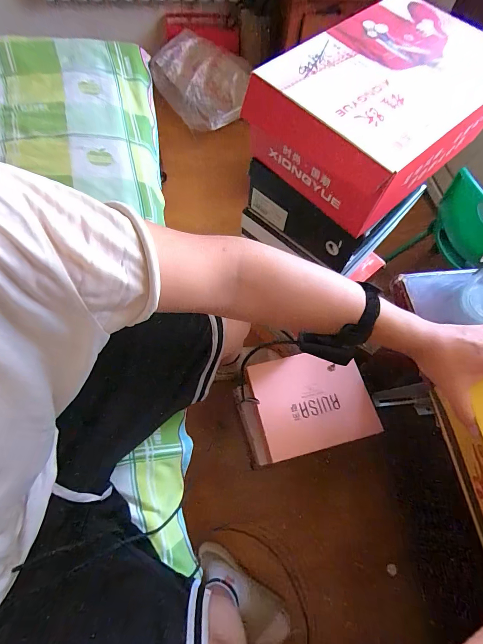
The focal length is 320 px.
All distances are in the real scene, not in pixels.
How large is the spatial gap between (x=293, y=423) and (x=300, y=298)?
56.5 centimetres

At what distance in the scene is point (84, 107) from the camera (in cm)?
88.4

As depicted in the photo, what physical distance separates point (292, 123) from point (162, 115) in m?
1.34

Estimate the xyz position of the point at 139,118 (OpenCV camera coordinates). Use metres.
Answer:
(-0.292, -0.587, 0.911)

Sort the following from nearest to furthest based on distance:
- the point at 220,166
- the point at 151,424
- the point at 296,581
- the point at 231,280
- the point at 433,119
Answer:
the point at 231,280 → the point at 433,119 → the point at 151,424 → the point at 296,581 → the point at 220,166

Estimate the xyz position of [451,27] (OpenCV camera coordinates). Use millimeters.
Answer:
(303, -423, 456)

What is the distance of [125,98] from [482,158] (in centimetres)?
128.6

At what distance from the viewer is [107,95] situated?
2.976 ft

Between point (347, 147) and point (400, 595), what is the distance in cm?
95.3

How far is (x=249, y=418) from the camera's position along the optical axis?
0.87 m

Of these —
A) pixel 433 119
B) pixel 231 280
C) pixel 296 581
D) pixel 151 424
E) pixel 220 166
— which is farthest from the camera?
pixel 220 166

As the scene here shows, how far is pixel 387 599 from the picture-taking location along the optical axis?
0.74m

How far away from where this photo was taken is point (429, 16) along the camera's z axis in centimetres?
45.9

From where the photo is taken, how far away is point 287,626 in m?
0.75

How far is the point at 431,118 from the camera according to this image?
378mm

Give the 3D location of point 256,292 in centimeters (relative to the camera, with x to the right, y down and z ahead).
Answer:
(1.4, -2.8, 29.8)

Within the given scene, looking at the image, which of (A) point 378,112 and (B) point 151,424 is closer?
(A) point 378,112

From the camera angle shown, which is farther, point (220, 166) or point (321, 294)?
point (220, 166)

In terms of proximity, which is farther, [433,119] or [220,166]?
[220,166]

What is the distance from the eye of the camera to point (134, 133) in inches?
35.83

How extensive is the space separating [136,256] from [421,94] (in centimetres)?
41.1

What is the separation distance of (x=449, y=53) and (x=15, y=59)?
111.5cm

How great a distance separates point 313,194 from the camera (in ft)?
1.52
